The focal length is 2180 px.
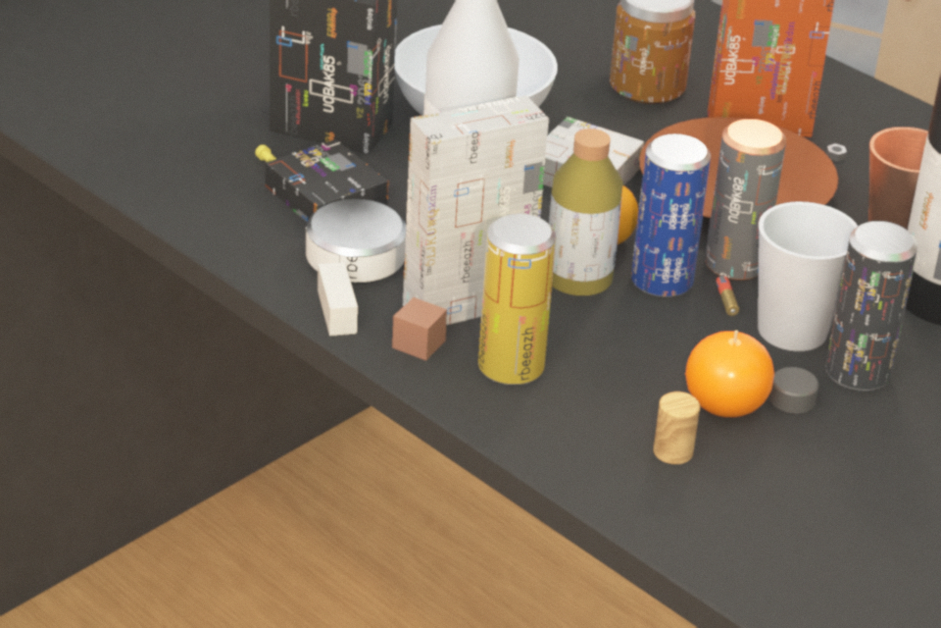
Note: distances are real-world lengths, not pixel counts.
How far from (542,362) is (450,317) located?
0.100m

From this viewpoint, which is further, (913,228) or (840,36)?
(840,36)

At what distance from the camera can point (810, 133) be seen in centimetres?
206.9

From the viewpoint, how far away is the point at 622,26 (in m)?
2.070

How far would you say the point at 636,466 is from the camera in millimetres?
1661

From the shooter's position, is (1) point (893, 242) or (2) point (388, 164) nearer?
(1) point (893, 242)

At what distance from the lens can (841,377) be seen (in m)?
1.747

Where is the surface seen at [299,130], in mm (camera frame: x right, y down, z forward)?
(-158, -170, 2015)

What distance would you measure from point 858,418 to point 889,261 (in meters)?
0.134

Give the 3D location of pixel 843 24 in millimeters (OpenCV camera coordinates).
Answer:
(551, -428, 3212)

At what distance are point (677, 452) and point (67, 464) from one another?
1.188m

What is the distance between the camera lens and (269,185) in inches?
76.50

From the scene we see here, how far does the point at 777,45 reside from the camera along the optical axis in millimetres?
2012

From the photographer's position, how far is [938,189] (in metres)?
1.770

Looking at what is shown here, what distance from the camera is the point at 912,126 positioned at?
2098 millimetres

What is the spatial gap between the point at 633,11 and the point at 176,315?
2.800 feet

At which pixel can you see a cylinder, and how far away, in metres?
[676,428], 1.643 metres

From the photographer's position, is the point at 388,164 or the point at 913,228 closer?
the point at 913,228

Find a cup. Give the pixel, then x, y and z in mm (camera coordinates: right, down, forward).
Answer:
(800, 273), at (263, -32, 1736)
